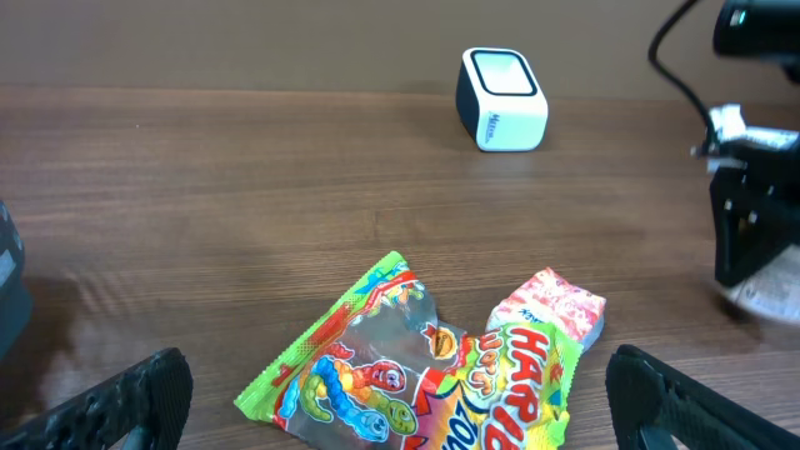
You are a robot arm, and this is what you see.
**Question:** From the wrist camera view, how far is the Haribo bag at column 413, row 374 from the fingertips? No need to be exact.
**Answer:** 113 mm.

**Question:** I need the distance between the fingertips and the scanner at column 503, row 96. No need to be exact.
**Answer:** 436 mm.

